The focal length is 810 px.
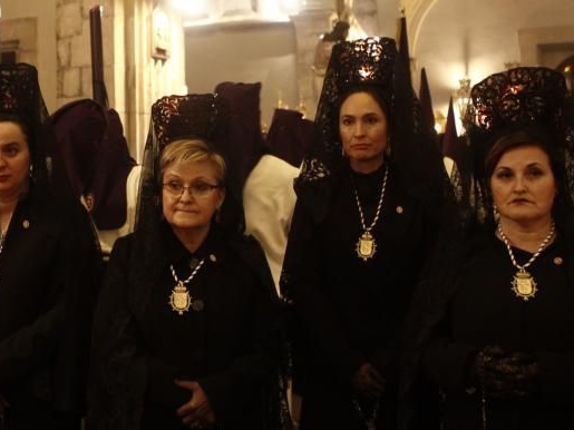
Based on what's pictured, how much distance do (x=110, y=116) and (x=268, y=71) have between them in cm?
903

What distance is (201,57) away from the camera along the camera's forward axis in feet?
41.6

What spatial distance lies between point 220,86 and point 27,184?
2.98ft

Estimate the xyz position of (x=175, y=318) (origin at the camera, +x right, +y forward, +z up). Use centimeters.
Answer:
(-31, 223, -28)

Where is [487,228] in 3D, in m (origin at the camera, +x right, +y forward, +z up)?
(0.52, 2.18, -0.03)

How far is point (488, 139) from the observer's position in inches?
85.3

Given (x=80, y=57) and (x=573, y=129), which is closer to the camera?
(x=573, y=129)

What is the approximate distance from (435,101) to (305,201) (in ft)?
51.3

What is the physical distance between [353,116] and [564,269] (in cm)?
76

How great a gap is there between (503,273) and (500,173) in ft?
0.83

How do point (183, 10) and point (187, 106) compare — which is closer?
point (187, 106)

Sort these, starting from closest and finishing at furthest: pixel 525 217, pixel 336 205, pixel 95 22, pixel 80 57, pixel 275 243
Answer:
pixel 525 217 → pixel 336 205 → pixel 275 243 → pixel 95 22 → pixel 80 57

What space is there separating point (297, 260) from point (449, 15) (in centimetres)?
1595

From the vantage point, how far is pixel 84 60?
22.2 feet

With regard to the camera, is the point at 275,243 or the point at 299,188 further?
the point at 275,243

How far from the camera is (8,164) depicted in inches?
91.4

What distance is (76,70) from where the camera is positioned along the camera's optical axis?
268 inches

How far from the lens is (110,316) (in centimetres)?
223

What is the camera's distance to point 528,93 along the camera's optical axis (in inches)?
83.5

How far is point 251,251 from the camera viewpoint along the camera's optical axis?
7.60 feet

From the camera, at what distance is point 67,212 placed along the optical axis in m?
2.44

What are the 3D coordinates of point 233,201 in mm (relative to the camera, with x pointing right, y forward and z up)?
(-155, 2335, 41)

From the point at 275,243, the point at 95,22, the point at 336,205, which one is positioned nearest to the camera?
the point at 336,205
